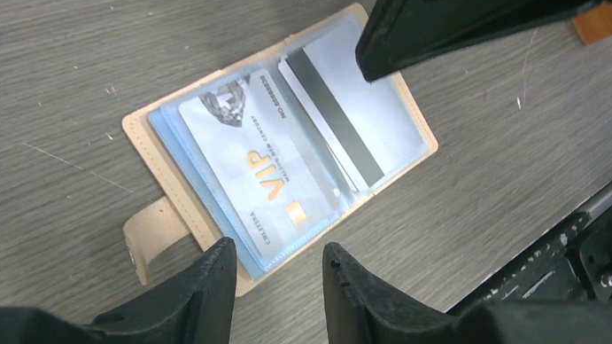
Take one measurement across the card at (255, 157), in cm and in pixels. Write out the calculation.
True size ≈ 8.7 cm
Edges: (217, 88), (299, 237)
Size in the image = √((299 − 217)² + (237 − 88)²) = 170 px
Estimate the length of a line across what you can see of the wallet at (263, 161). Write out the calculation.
True size ≈ 10.2 cm
Edges: (218, 71), (306, 247)
Size in the image = √((306 − 218)² + (247 − 71)²) = 197 px
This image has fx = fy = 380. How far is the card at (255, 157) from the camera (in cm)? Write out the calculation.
Distance = focal length × true size ÷ size in the image = 380 × 8.7 ÷ 170 = 19.4 cm
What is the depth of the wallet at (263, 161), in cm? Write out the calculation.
Distance = focal length × true size ÷ size in the image = 380 × 10.2 ÷ 197 = 19.7 cm
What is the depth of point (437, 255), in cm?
24.4
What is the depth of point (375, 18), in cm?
14.6
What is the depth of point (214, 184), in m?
0.187
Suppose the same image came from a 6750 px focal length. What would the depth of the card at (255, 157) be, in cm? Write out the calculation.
Distance = focal length × true size ÷ size in the image = 6750 × 8.7 ÷ 170 = 345.4 cm
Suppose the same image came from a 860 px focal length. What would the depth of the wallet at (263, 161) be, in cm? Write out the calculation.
Distance = focal length × true size ÷ size in the image = 860 × 10.2 ÷ 197 = 44.5 cm
